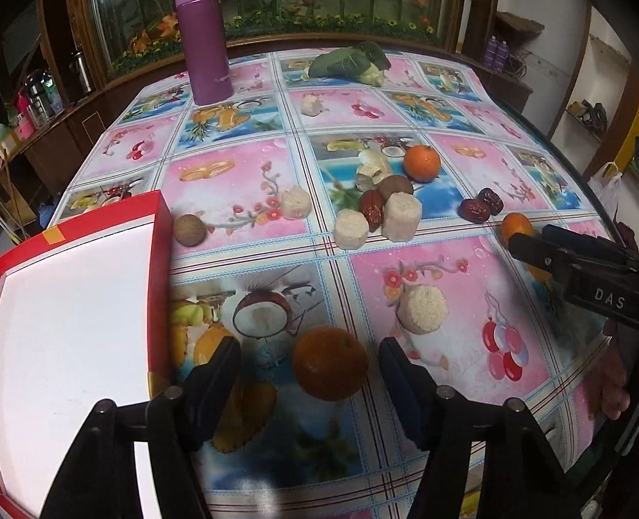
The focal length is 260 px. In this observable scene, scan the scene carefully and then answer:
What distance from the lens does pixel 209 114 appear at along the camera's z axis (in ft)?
0.954

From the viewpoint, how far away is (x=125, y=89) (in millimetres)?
780

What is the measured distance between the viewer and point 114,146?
0.253m

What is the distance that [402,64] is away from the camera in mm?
404

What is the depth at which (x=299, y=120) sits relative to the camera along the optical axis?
0.267 meters

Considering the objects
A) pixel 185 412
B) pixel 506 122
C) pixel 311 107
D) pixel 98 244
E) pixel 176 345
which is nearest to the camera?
pixel 185 412

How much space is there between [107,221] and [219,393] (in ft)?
0.554

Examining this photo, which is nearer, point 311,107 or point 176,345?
point 176,345

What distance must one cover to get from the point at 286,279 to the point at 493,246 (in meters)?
0.164

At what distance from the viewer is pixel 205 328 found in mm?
136

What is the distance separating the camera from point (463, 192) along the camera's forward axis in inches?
8.26

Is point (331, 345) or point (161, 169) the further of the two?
point (161, 169)

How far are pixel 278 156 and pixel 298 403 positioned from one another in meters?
0.201

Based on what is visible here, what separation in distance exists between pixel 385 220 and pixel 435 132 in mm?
195

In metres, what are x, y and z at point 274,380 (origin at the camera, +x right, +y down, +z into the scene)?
(-0.023, 0.062, 0.122)

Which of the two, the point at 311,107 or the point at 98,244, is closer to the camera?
the point at 98,244

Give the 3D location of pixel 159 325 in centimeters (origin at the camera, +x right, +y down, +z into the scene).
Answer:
(-8.4, 3.4, 11.5)

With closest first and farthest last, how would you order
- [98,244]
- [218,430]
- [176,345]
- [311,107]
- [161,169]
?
1. [218,430]
2. [176,345]
3. [98,244]
4. [161,169]
5. [311,107]

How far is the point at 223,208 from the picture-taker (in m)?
0.189

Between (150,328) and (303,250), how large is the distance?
10.4cm

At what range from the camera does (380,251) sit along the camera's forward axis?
16.9cm

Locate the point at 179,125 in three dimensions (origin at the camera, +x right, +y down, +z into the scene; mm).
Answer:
(-185, -183, 278)

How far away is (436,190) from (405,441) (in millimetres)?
193
